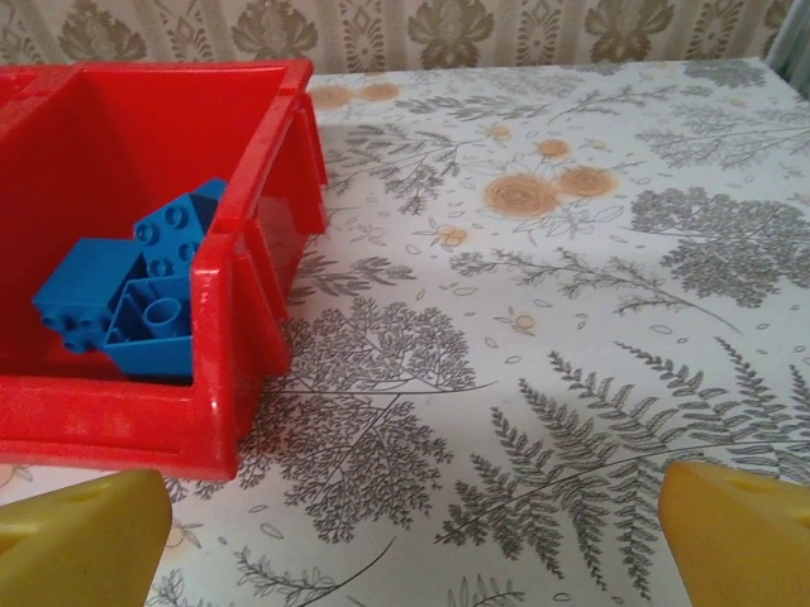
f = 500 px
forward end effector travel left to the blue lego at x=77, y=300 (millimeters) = 106
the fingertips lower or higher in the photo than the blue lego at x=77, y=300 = lower
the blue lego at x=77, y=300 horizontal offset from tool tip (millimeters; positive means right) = -130
